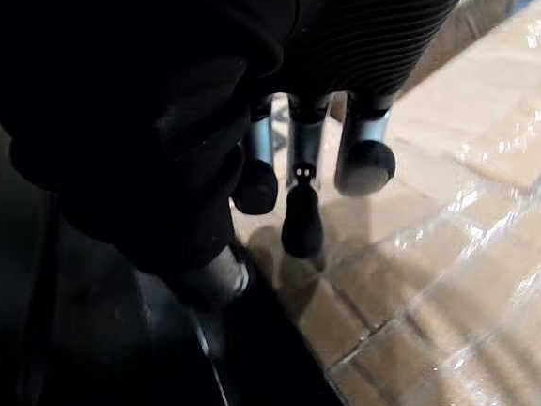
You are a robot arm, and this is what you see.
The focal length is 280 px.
The estimated depth of point (350, 17) from the camera is 2.5 in.
Point (534, 319) appears at a camera distance of 5.4 in.
The distance separating point (286, 41) and point (261, 153) is roughly 2.4 in.
The segment joining point (215, 294) and point (350, 17) has a length of 3.4 in.
Point (261, 153) is at a depth of 5.0 in.
Between point (286, 41) and point (326, 90), the one more in the foreground is point (286, 41).
Point (448, 307) sits deeper in the scene than point (215, 294), by 1.9 in.
